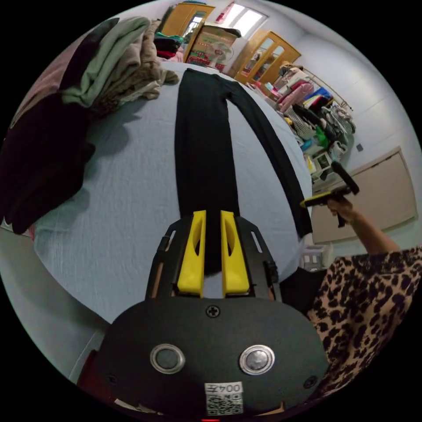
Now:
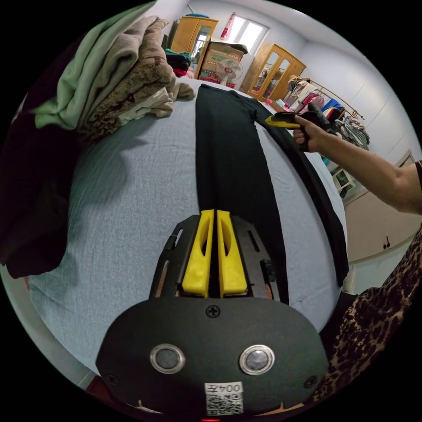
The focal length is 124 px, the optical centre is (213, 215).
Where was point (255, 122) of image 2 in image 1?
[228, 102]
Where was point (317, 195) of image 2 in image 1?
[278, 162]
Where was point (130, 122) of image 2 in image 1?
[127, 103]
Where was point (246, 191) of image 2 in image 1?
[209, 149]
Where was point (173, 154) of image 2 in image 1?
[159, 125]
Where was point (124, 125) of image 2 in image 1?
[122, 105]
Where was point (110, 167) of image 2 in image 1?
[115, 133]
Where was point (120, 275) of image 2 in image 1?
[120, 195]
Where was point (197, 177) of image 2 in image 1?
[175, 139]
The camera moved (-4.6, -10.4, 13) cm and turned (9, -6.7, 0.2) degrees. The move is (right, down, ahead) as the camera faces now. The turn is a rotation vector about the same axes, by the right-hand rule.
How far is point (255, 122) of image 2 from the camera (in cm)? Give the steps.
In image 1: (228, 102)
Lens distortion: too large to triangulate
Depth ≈ 49.9 cm
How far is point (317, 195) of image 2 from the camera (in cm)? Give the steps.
In image 1: (278, 162)
Lens distortion: too large to triangulate
Depth ≈ 41.2 cm
